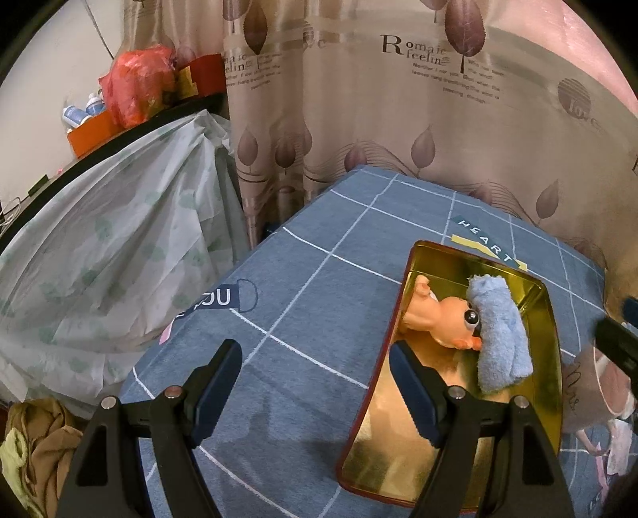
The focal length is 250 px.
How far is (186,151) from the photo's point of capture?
1.616 feet

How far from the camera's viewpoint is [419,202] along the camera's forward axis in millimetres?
384

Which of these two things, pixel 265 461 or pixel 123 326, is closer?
pixel 265 461

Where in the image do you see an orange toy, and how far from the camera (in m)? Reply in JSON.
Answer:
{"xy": [442, 312], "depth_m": 0.187}

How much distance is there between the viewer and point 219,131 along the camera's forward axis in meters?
0.559

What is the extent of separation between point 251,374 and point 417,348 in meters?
0.154

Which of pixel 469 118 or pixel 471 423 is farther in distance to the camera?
pixel 469 118

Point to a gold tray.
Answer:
(546, 319)

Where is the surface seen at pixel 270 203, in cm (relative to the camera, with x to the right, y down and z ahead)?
(-12.4, -20.2, 66.7)

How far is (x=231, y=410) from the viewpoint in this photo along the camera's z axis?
7.00 inches

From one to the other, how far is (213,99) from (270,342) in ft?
2.204

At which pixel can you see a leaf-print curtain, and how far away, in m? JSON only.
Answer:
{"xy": [398, 120], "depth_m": 0.386}

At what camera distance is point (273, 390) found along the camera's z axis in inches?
7.55

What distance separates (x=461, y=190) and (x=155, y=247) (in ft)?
2.378

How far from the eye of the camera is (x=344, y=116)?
429 millimetres

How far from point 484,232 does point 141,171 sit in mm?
719

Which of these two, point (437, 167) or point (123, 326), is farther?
point (123, 326)

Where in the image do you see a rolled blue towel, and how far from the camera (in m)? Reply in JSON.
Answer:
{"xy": [498, 334], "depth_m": 0.166}

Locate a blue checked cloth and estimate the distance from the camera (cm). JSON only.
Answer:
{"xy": [303, 303], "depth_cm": 25.5}

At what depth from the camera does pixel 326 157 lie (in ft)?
1.643

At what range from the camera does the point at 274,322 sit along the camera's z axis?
240 millimetres

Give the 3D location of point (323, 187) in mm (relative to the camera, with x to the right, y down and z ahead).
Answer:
(22, -204, 550)
